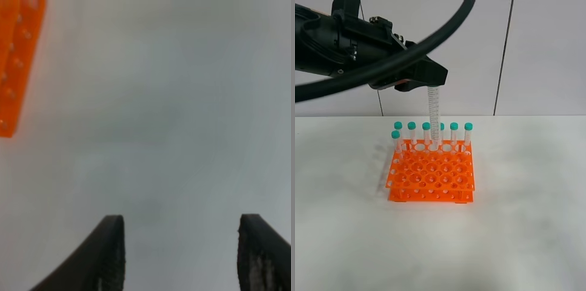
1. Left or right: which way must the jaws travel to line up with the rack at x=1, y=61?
left
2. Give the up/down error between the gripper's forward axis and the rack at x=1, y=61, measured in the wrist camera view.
up 0.9cm
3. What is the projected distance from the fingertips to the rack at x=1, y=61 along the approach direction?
27.7cm
